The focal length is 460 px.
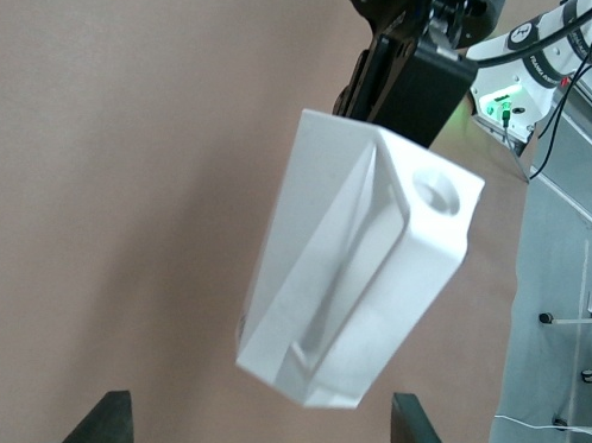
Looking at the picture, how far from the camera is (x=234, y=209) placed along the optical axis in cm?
60.0

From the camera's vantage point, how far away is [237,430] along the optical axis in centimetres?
54.9

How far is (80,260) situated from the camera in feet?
1.613

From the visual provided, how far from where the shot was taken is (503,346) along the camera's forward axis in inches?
33.14

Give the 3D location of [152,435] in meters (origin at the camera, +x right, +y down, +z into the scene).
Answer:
(-0.160, 0.239, 0.498)

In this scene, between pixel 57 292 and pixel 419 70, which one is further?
pixel 57 292

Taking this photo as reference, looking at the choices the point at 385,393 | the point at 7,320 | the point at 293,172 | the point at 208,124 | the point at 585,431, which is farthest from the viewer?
the point at 585,431

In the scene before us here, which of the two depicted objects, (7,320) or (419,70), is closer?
(419,70)

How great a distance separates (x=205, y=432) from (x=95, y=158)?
34.2cm

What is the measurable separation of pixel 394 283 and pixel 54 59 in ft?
1.669

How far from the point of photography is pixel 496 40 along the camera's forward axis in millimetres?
850

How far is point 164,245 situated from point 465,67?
1.341ft

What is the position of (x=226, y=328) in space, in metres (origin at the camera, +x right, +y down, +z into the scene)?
(-0.086, 0.133, 0.565)

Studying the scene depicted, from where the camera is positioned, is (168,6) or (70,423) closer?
(70,423)

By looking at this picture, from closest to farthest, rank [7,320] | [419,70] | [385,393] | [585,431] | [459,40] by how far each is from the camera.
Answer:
[419,70] < [459,40] < [7,320] < [385,393] < [585,431]

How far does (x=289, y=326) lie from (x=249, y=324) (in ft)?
0.070

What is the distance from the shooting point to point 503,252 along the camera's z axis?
88.4 centimetres

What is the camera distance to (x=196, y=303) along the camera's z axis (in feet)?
1.807

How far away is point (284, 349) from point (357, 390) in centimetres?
3.6

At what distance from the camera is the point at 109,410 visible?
0.431 feet

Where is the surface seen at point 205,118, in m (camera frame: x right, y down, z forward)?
(-0.117, -0.133, 0.600)

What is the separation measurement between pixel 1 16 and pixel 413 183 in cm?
53.0

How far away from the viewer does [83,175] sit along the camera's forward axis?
0.509 metres
